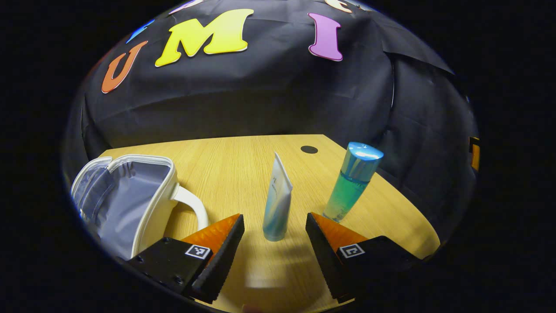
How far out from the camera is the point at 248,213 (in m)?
0.191

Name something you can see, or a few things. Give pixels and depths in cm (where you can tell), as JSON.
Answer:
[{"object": "pale blue tube", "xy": [277, 200]}, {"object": "white suitcase", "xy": [130, 195]}, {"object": "wooden table", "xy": [244, 160], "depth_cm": 32.7}, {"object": "green bottle", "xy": [354, 182], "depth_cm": 11.9}]

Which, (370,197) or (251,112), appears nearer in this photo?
(370,197)

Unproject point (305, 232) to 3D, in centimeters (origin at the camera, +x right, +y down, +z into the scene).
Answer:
(3.9, 12.1, 16.5)

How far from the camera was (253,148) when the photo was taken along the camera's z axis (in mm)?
384

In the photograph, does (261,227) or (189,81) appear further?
(189,81)

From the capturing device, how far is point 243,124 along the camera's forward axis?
1.433 ft

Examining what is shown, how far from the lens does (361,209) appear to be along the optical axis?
19.9 centimetres

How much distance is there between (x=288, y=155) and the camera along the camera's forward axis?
0.360 metres

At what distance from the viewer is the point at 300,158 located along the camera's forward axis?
1.146 feet

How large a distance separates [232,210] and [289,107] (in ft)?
1.282

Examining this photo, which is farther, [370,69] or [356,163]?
[370,69]

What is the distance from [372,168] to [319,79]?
442mm

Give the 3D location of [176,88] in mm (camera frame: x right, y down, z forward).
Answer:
(-327, -251, 304)

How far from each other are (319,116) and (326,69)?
0.210 meters

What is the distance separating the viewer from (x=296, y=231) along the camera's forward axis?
167 millimetres

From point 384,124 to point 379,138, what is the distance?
3.64 inches

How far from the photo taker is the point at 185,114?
1.189ft
